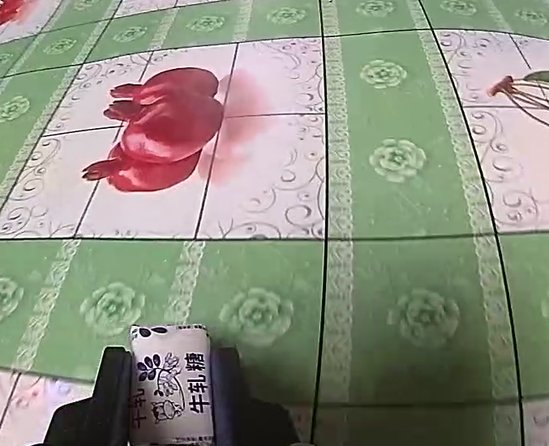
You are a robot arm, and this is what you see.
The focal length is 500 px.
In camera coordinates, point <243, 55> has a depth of 0.25 meters.
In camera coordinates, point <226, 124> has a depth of 0.22 meters.
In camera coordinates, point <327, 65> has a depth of 0.24 meters.
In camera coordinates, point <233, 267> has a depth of 0.17 meters.
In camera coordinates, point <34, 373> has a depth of 0.14 meters.
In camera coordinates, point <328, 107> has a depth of 0.22 meters.
